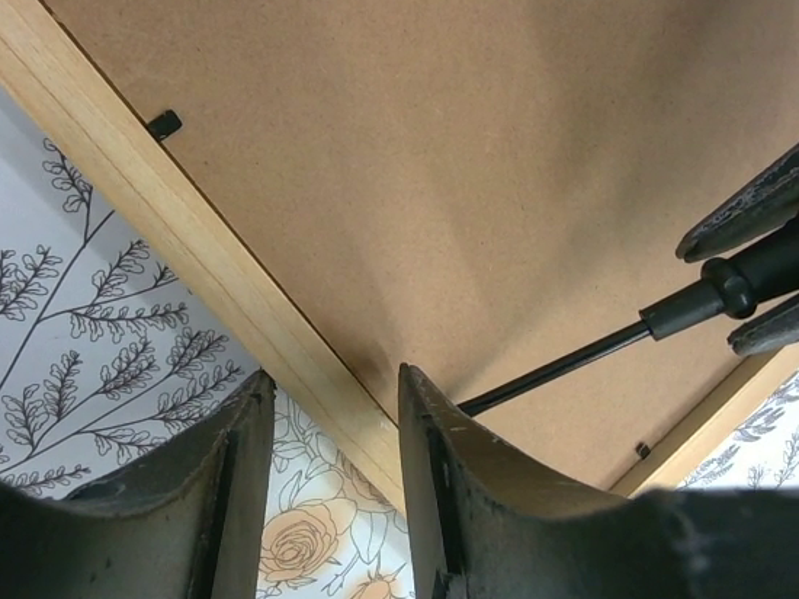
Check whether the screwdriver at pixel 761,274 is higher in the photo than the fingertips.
Yes.
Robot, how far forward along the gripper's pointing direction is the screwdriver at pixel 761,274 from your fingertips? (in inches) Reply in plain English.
Counting only the direction the gripper points, the screwdriver at pixel 761,274 is ahead of the jaw tips by 0.4 inches.
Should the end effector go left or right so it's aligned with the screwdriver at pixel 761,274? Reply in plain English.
Relative to the end effector, the screwdriver at pixel 761,274 falls on the right.
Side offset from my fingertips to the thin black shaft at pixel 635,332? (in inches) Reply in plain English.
Laterally, the thin black shaft at pixel 635,332 lies away from the gripper tips by 3.0 inches right.
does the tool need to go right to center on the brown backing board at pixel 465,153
yes
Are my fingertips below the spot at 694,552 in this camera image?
No.
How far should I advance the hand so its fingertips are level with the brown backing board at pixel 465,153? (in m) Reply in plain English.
The remaining forward travel before the fingers are even with the brown backing board at pixel 465,153 is 0.044 metres.
